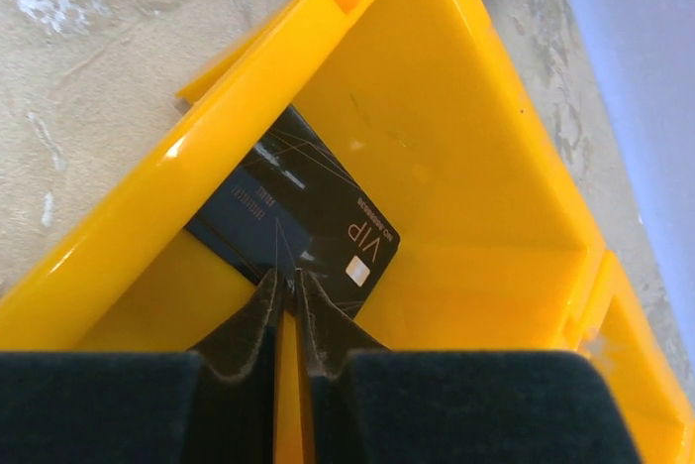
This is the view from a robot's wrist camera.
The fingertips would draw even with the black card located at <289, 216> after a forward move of 20 millimeters.
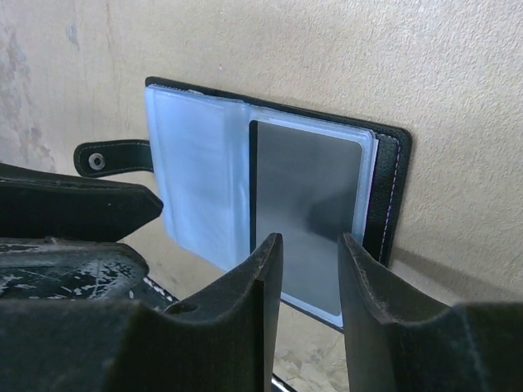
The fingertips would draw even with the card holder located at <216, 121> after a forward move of 55 millimeters.
